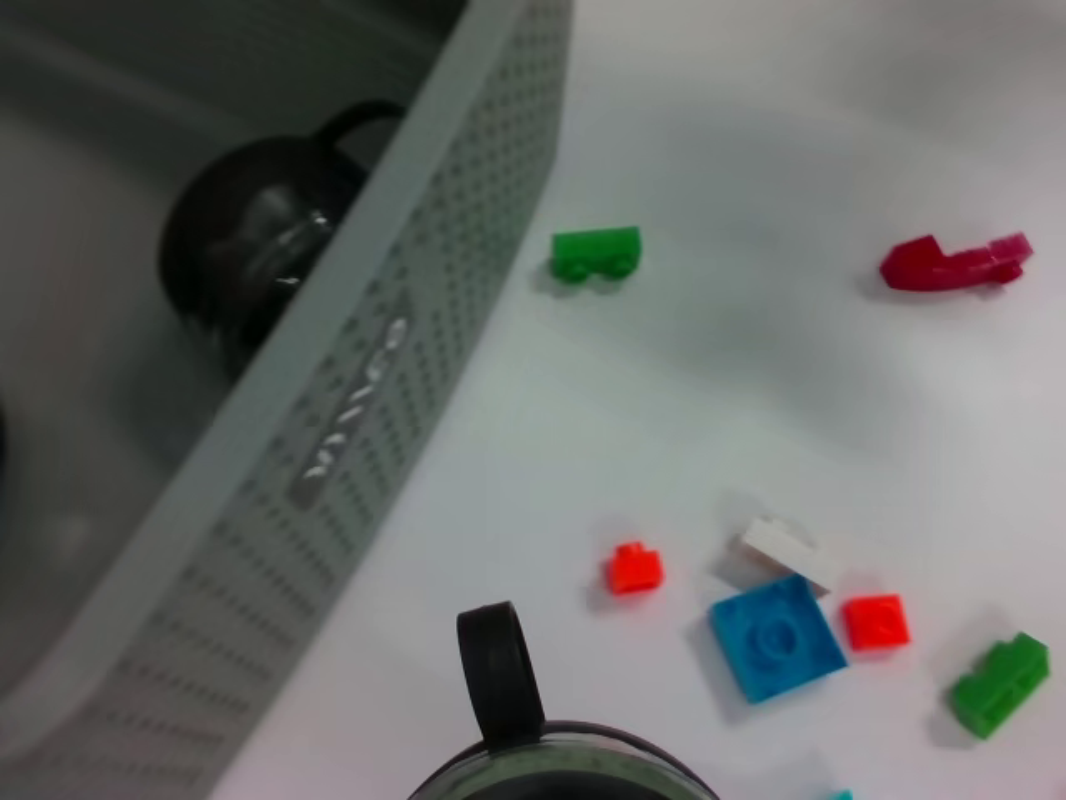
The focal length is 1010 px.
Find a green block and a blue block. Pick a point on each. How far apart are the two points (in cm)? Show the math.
Green block: at (986, 695), depth ≈ 30.6 cm
Blue block: at (772, 629), depth ≈ 31.9 cm
Offset across the image ≈ 6.3 cm
Depth offset = 31.9 - 30.6 = 1.3 cm
Distance = √(offset across the image² + depth offset²) = √(6.3² + 1.3²) = 6.4 cm
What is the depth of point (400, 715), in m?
0.316
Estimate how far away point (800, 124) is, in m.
0.395
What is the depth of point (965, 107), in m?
0.399
